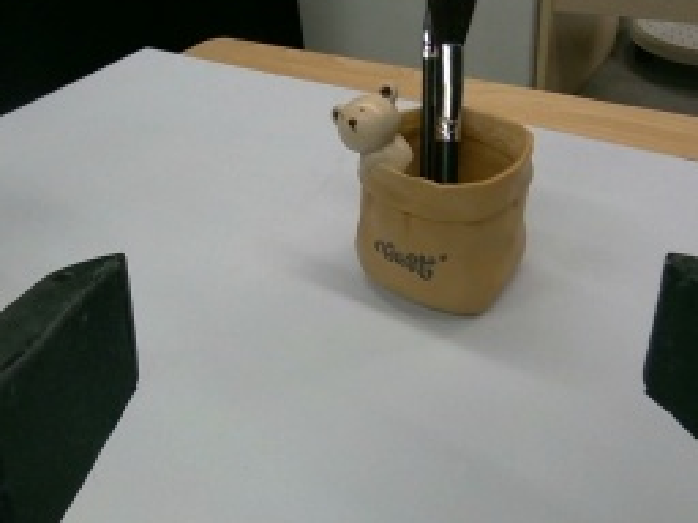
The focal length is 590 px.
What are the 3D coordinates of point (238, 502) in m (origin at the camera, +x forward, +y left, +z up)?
(0.228, 0.042, -0.092)

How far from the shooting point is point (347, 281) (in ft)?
1.039

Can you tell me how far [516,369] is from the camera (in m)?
0.261

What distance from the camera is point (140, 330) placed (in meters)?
0.308

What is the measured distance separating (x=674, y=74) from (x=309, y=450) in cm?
189.6

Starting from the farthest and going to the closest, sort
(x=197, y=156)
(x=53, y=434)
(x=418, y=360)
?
1. (x=197, y=156)
2. (x=418, y=360)
3. (x=53, y=434)

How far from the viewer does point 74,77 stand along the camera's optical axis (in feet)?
3.790

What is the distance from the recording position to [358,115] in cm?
24.7

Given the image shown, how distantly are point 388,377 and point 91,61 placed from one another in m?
1.153

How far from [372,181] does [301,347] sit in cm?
8.7

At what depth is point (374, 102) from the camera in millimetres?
248

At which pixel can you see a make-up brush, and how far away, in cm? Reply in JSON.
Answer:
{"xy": [445, 72], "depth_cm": 28.0}

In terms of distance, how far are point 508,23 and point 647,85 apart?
0.547 meters

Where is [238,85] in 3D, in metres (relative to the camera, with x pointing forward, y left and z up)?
(0.540, 0.102, 0.162)

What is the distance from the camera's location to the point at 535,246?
12.62 inches

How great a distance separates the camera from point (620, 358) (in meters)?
0.259

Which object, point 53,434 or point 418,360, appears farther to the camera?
point 418,360

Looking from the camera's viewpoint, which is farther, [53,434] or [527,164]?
[527,164]
